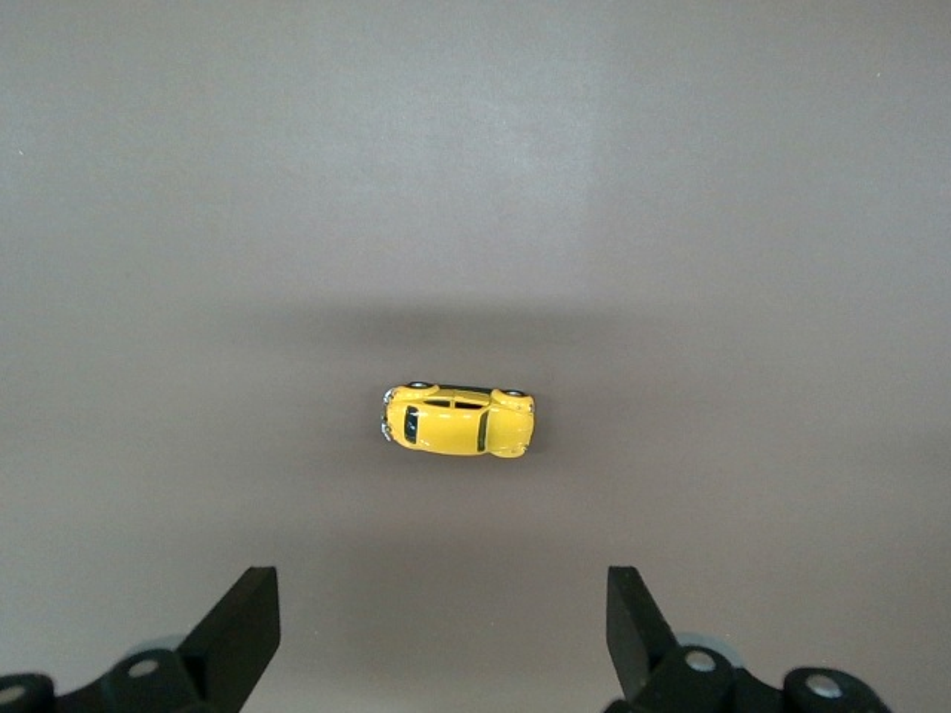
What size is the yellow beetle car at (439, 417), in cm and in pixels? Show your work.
Physical span ≈ 10.8 cm
Endpoints: (382, 413), (533, 426)
Span in the image = √((533 − 382)² + (426 − 413)²) = 152 px
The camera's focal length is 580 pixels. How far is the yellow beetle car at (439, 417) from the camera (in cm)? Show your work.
Distance from the camera = focal length × physical span ÷ span in the image = 580 × 10.8 ÷ 152 = 41.2 cm
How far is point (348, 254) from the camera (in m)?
0.400
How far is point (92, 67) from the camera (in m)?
0.368
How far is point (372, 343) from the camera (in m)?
0.415
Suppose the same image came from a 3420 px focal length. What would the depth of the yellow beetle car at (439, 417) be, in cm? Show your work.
Distance from the camera = focal length × physical span ÷ span in the image = 3420 × 10.8 ÷ 152 = 243.0 cm
